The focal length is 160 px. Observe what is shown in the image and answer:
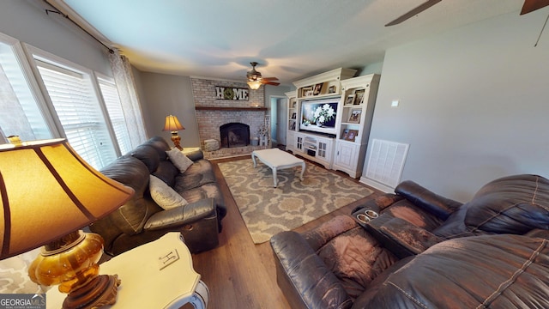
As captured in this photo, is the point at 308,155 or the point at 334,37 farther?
the point at 308,155

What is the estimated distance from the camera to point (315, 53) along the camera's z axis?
8.41ft

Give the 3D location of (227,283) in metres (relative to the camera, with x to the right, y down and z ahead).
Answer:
(-0.39, 1.07, 1.28)

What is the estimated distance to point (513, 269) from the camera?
398mm

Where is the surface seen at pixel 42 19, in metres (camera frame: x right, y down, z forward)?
(-2.00, -1.16, 1.34)

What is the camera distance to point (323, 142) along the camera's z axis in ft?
12.0

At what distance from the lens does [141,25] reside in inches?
68.6

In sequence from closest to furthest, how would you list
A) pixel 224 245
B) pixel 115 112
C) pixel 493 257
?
pixel 493 257 < pixel 224 245 < pixel 115 112

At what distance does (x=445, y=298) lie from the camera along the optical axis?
357 millimetres

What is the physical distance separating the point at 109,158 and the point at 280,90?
455 cm

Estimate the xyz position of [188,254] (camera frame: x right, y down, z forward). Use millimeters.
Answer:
(-497, 576, 895)

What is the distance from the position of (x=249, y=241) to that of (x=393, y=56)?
323 centimetres

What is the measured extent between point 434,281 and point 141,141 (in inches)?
152

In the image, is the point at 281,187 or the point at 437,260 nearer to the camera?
the point at 437,260

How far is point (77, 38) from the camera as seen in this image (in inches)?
70.2

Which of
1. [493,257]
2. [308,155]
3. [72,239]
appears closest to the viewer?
[493,257]

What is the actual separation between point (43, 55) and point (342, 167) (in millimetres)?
4090

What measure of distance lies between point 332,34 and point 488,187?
2.10m

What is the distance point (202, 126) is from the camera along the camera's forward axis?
175 inches

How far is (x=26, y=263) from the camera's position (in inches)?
35.5

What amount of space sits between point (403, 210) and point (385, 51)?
2397 mm

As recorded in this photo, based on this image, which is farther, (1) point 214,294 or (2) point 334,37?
(2) point 334,37

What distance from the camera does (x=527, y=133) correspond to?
4.95 ft
